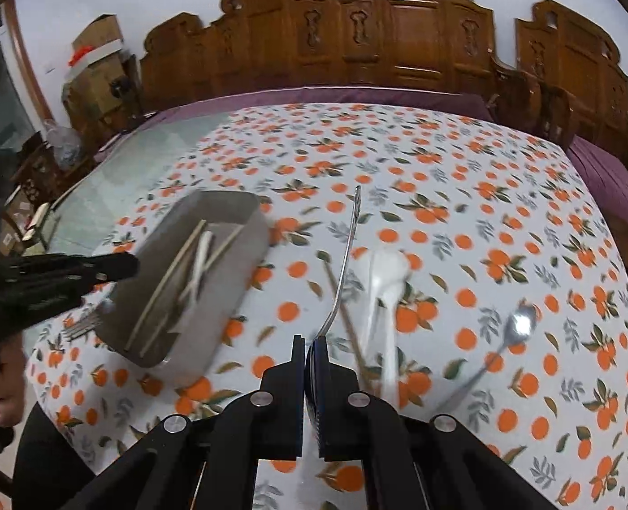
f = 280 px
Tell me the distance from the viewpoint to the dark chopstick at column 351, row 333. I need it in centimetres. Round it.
Roughly 23 centimetres.
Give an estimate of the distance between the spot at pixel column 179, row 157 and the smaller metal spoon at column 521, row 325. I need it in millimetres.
Roughly 670 millimetres.
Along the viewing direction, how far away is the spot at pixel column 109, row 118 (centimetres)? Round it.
Roughly 129 centimetres.
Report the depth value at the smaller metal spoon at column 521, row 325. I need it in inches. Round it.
Roughly 7 inches.
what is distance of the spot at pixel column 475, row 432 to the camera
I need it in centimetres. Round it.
Roughly 15 centimetres.
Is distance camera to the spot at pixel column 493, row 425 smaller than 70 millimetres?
No.
